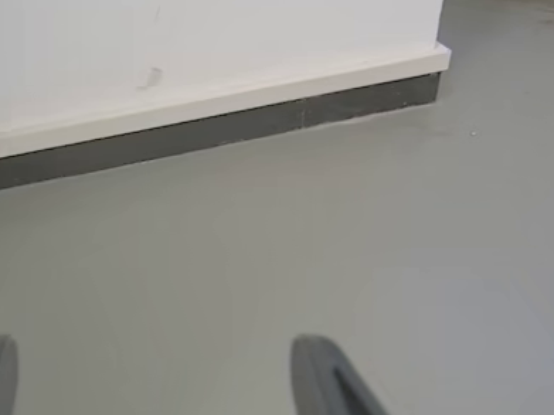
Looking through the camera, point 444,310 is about 27.3 inches away.
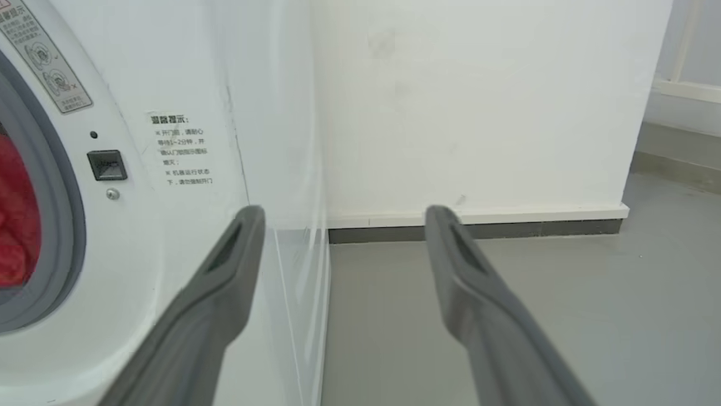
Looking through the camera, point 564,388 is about 2.7 inches away.
